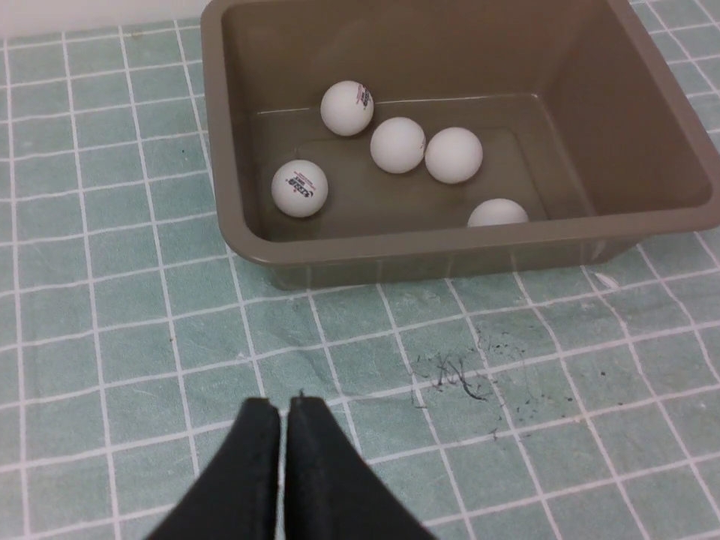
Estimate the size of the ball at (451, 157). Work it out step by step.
Real span ≈ 4.0 cm
Edges: (432, 176), (474, 135)
Span in pixels = sqrt((474 - 432)^2 + (176 - 135)^2) = 59 px
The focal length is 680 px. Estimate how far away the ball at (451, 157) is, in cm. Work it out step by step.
Distance = focal length * real span / span in pixels = 680 * 4.0 / 59 = 46.1 cm
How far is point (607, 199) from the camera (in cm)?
48.3
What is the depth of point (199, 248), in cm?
46.8
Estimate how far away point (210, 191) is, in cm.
49.5
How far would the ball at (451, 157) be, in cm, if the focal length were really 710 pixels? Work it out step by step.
Distance = focal length * real span / span in pixels = 710 * 4.0 / 59 = 48.1 cm
